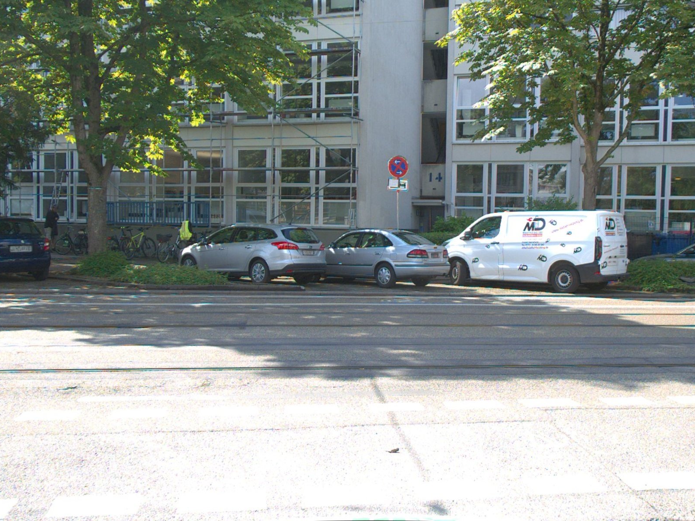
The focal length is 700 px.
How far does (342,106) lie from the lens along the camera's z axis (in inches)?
1033

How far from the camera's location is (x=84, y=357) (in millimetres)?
7824

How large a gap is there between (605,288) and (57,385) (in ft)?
48.8

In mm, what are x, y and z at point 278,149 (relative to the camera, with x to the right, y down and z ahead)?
(-2628, -4031, 26800)

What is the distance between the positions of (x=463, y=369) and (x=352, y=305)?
5828 millimetres

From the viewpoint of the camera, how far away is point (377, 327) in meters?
10.4

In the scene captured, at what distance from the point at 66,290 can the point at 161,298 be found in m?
2.63

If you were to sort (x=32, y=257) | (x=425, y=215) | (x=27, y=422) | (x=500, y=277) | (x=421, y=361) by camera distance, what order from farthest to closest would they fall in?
(x=425, y=215) > (x=500, y=277) > (x=32, y=257) > (x=421, y=361) > (x=27, y=422)

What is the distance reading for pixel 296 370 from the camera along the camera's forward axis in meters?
7.30

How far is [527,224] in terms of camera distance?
17.5m

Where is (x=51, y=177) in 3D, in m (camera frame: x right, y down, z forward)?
(-13.03, -3.48, 31.37)

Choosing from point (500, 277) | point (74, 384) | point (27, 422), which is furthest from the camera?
point (500, 277)

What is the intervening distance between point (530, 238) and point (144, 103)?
402 inches

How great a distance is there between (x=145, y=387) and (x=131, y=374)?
1.47 ft

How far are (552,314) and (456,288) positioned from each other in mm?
5688

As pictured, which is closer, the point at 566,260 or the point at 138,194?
the point at 566,260

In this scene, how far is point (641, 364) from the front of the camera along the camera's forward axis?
25.8 feet

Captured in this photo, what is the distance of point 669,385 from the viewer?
6.85 m

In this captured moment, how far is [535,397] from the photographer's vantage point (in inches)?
249

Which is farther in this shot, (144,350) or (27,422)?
(144,350)

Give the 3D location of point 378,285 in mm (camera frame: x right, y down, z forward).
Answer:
(800, 622, 18325)

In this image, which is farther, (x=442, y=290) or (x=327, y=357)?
(x=442, y=290)

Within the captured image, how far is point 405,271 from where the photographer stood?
17.2 m
